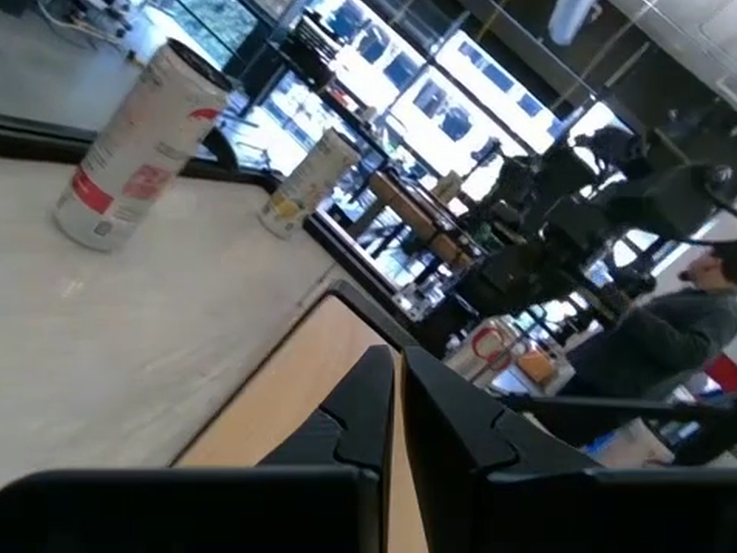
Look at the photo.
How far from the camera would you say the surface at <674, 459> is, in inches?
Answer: 24.1
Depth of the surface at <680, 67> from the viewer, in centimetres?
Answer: 305.5
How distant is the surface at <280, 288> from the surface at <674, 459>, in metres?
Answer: 0.518
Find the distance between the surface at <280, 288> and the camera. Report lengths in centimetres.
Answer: 59.0
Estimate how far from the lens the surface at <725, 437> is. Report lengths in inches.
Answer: 23.1
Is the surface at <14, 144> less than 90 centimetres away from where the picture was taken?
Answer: yes
